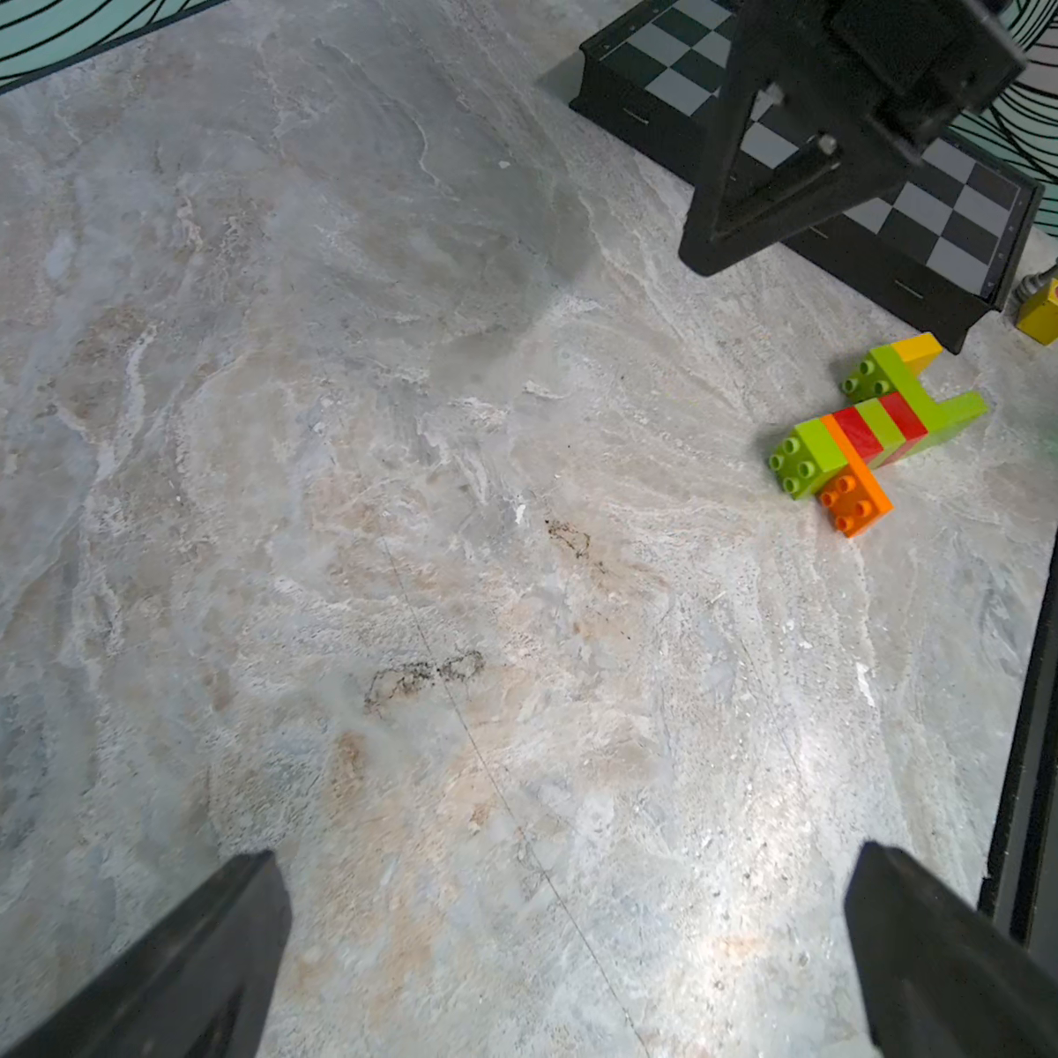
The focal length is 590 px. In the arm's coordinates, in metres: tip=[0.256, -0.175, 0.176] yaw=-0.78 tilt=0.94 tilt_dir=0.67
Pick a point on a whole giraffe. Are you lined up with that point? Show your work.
Whole giraffe: at (876, 425)
Where the gripper would land if lowered vertically: (497, 864)
Gap right in the picture ~ 0.213 m
Gap up in the picture ~ 0.215 m
Picture right, in the arm's axes = (cos(yaw), sin(yaw)) = (cos(-0.78), sin(-0.78)) = (0.711, -0.703)
Picture up, in the arm's axes = (-sin(yaw), cos(yaw)) = (0.703, 0.711)
Move = gap right * picture right + gap up * picture up = 0.213 * (0.711, -0.703) + 0.215 * (0.703, 0.711) = (0.303, 0.003) m
Goal = tip + move = (0.256, -0.175) + (0.303, 0.003) = (0.559, -0.172) m
Distance to move = sqrt(0.303**2 + 0.003**2) = 0.303 m
Lined up (within 0.02 m)? 0.303 >= 0.02, so no
